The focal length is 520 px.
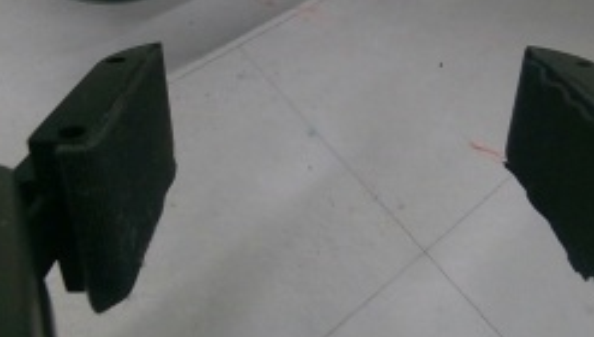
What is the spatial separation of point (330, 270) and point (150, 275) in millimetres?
49

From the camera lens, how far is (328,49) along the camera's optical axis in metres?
0.184

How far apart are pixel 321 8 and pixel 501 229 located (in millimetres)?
101

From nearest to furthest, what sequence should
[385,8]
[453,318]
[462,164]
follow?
[453,318], [462,164], [385,8]

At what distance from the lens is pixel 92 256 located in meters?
0.081

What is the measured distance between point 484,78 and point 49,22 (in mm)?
156

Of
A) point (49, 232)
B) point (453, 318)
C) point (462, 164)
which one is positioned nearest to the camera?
point (49, 232)

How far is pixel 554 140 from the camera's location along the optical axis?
0.093 m

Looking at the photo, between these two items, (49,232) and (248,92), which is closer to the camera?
(49,232)

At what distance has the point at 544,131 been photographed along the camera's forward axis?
0.312 ft

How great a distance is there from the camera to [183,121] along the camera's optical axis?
0.549 feet

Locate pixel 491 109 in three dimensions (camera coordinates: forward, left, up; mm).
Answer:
(176, -67, 20)

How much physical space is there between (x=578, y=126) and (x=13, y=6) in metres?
0.187

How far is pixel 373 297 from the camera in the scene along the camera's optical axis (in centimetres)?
14.5

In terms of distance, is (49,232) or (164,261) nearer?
(49,232)

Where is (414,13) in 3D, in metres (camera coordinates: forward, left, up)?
(0.195, -0.045, 0.059)

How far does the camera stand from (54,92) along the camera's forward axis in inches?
6.67

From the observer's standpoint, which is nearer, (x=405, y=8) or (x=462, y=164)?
(x=462, y=164)

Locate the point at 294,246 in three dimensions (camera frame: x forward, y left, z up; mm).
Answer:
(151, 1, -22)

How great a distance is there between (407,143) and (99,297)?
0.111 metres

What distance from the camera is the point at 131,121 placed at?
3.44 inches

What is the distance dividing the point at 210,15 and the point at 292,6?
0.031 m

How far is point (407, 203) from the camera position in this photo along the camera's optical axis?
0.159 meters
